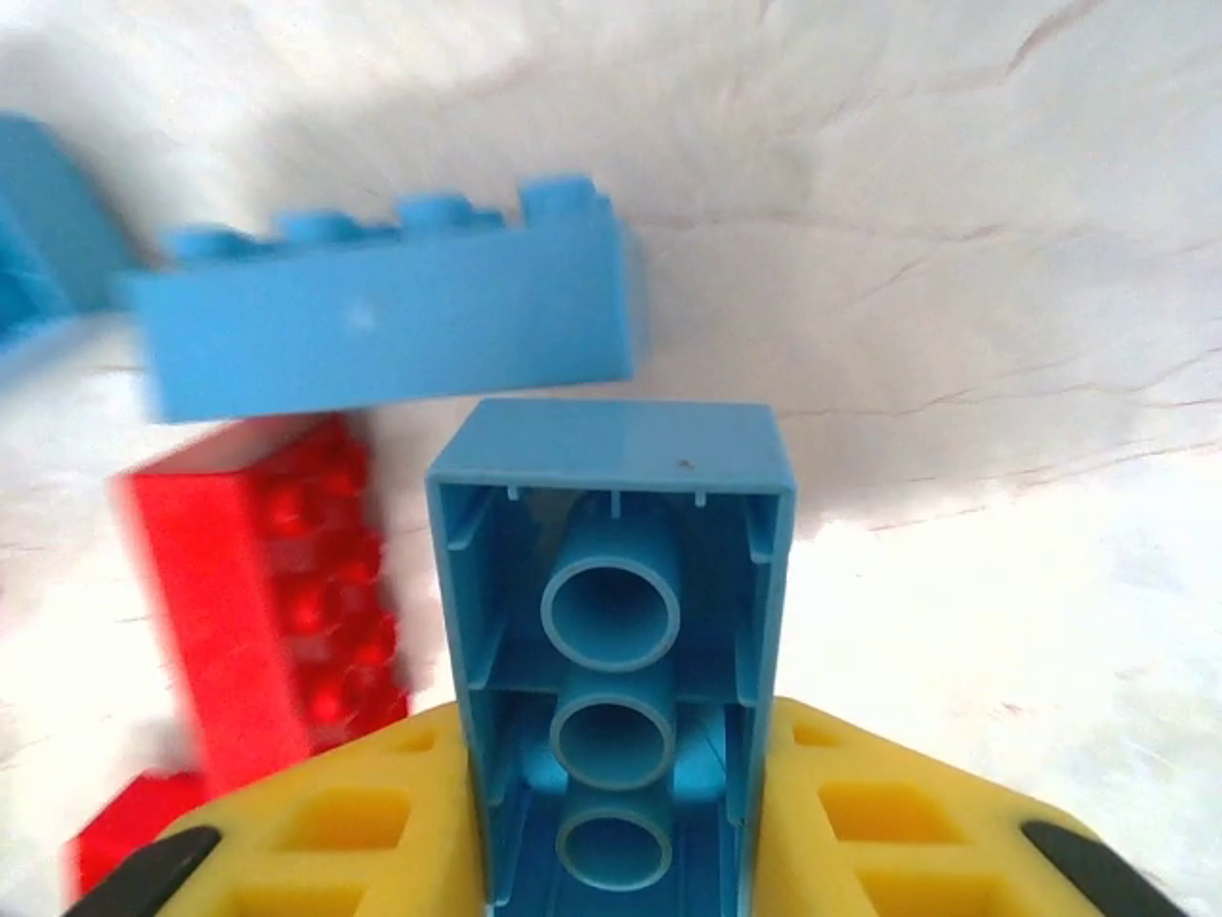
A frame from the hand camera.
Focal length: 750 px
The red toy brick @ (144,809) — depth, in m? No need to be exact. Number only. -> 0.15
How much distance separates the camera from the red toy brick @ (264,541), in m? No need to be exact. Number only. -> 0.11
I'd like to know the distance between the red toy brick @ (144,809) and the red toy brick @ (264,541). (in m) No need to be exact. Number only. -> 0.08
